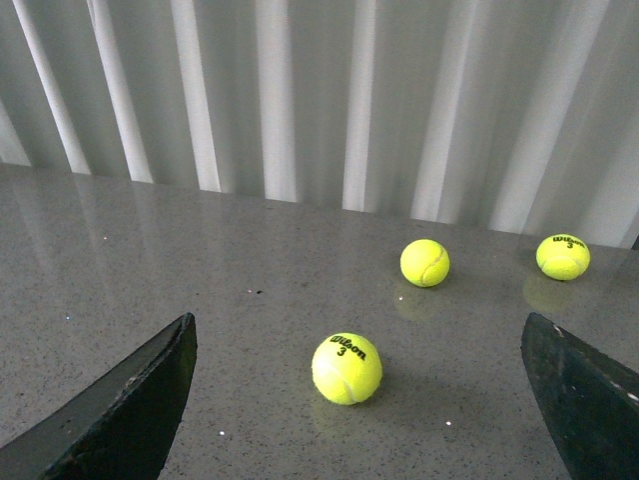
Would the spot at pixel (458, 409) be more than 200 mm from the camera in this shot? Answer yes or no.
yes
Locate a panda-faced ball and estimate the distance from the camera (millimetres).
I'd need a view that shows the panda-faced ball, and this one doesn't.
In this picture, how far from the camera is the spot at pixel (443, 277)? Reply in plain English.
In camera coordinates, the spot at pixel (443, 277) has a depth of 548 mm.
